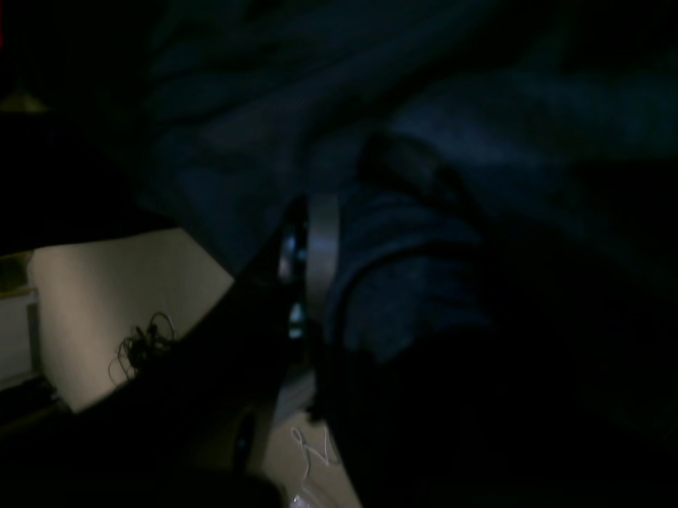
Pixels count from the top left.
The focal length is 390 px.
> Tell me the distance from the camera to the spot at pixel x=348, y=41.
162 mm.
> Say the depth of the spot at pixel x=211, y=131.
225 mm.
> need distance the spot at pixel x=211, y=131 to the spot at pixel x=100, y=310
2598 mm.
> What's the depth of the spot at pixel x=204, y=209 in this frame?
243 mm.
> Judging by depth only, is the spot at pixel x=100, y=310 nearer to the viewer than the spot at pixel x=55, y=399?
Yes.
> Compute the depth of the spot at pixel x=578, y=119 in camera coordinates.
123 mm.
